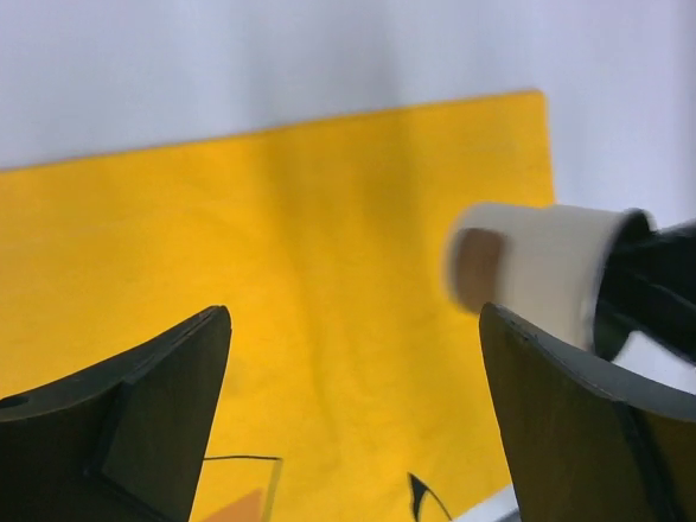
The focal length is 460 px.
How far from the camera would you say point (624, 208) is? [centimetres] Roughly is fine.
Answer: about 51 cm
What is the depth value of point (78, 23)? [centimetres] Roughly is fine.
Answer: about 28 cm
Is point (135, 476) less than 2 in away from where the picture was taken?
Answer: no
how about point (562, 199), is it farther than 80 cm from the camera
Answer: no
